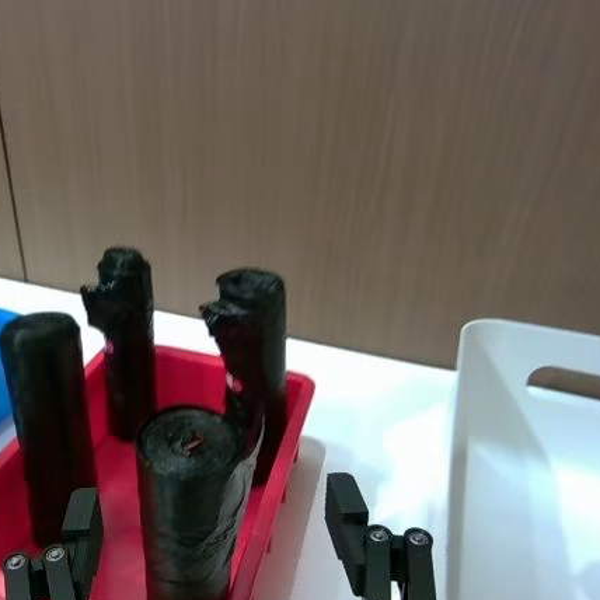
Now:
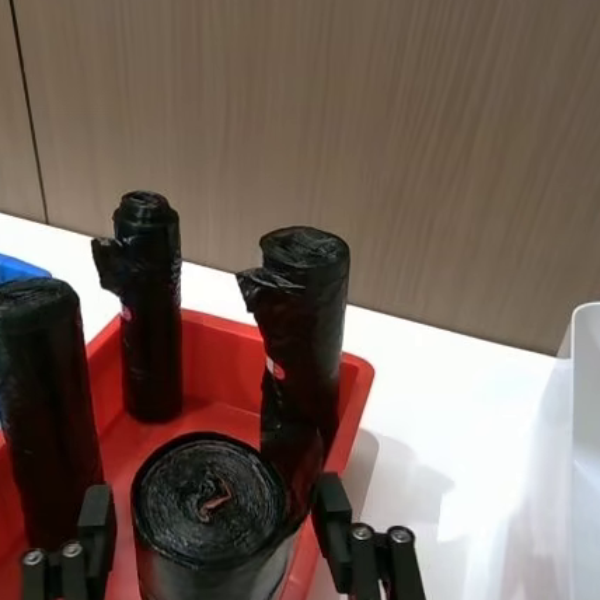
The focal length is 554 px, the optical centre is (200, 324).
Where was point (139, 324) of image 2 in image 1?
[121, 354]
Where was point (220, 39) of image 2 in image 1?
[176, 124]
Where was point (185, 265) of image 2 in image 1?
[155, 307]
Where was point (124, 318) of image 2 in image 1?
[107, 352]
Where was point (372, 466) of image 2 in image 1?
[320, 467]
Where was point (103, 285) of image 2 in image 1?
[90, 323]
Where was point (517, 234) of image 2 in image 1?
[427, 273]
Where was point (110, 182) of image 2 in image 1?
[83, 244]
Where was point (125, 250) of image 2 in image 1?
[108, 293]
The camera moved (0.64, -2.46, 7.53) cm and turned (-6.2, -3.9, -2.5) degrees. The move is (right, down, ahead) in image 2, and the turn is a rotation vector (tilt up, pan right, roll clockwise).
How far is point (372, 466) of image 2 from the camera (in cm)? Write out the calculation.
Same point in image 1: (320, 467)
Lens distortion: small
With the camera's turn undone = (320, 467) rotated by (6.2, 3.9, 2.5) degrees = (352, 412)
Shift in y = 412 - 466 = -54 px
Pixels from centre = 412 - 324 = 88 px
Depth = (focal length × move down - pixels from centre × move ahead) / shift = (554 × (-2.46) - 88 × 7.53) / (-54) = (-1362.84 - 662.64) / (-54) = -2025.48 / (-54) = 37.5 cm
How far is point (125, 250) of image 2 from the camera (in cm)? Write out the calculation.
Same point in image 1: (108, 293)
Lens distortion: small
With the camera's turn undone = (108, 293) rotated by (6.2, 3.9, 2.5) degrees = (148, 230)
Shift in x = 148 - 125 = 23 px
Pixels from centre = 148 - 200 = -52 px
Depth = (focal length × move right - pixels from centre × move ahead) / shift = (554 × 0.64 - (-52) × 7.53) / 23 = (354.56 - (-391.56)) / 23 = 746.12 / 23 = 32.4 cm
